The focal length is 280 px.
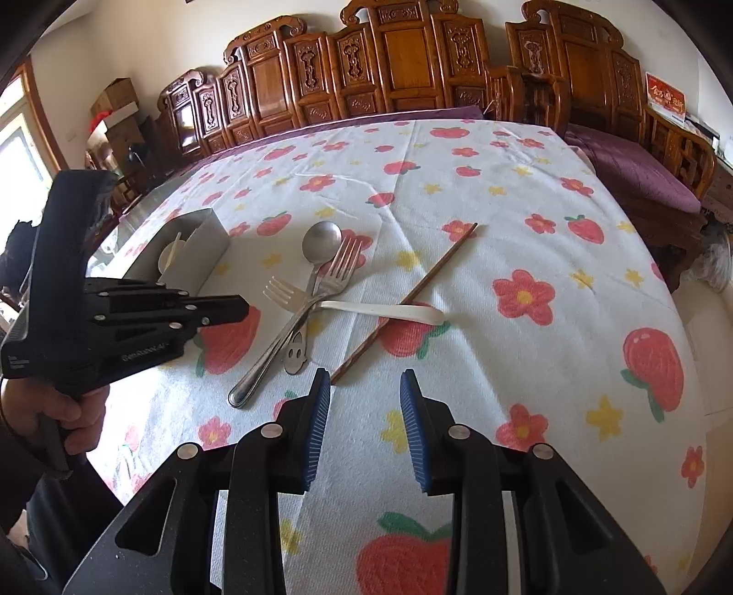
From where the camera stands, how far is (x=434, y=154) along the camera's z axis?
394mm

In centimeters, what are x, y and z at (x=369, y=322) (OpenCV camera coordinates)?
(0.3, 1.0, 21.7)

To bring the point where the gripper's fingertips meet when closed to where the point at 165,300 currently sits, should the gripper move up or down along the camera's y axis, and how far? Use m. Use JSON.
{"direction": "up", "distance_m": 0.042}

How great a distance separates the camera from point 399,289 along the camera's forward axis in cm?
23.1

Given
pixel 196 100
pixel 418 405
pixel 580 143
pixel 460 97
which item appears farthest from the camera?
pixel 196 100

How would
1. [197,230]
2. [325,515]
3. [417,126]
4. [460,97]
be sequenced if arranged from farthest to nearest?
[460,97]
[417,126]
[197,230]
[325,515]

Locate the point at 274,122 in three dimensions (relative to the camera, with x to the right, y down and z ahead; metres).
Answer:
(-0.473, -0.969, 1.181)

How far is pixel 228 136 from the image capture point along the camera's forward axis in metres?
1.279

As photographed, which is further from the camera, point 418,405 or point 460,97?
point 460,97

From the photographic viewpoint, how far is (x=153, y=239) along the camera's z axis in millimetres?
319

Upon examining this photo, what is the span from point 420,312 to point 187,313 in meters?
0.160

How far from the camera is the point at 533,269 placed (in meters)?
0.215

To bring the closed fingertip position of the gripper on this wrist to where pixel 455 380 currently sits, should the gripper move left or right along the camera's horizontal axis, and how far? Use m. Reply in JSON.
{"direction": "right", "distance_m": 0.058}

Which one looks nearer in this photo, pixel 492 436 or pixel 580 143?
pixel 492 436

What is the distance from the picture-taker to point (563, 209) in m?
0.258

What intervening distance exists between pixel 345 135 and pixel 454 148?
26.5 cm

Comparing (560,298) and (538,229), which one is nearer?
(560,298)

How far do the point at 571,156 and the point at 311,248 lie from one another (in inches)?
18.50

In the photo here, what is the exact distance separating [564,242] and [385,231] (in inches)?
7.39

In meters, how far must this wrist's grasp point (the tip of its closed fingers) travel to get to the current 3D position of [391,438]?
0.055

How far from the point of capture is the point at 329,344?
0.697ft

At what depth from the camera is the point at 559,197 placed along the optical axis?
27.3 centimetres

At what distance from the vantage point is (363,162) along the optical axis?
0.414 m

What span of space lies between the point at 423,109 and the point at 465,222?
1064 mm

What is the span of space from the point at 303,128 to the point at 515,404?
1.375 m

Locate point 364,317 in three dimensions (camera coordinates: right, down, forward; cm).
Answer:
(0.0, 0.7, 22.1)

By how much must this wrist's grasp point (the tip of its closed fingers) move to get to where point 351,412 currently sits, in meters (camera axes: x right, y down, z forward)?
(-0.010, 0.031, 0.046)
